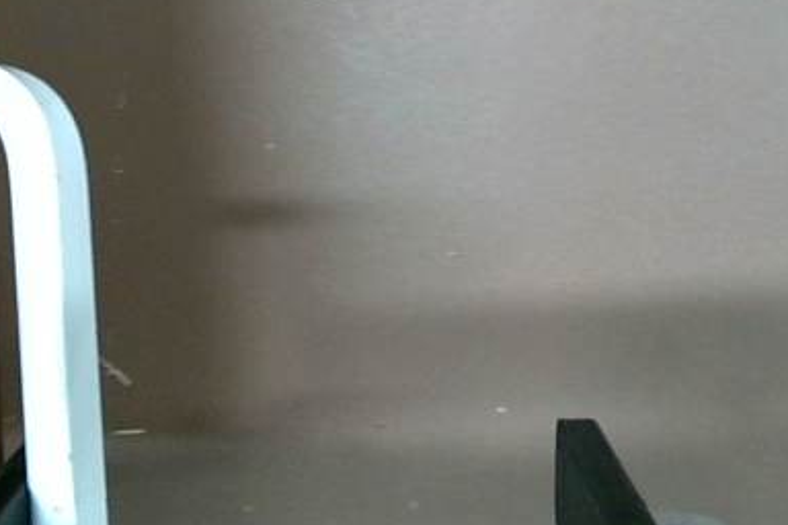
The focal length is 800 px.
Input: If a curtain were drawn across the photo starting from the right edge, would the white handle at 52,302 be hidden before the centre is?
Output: no
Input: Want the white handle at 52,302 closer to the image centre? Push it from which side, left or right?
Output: left
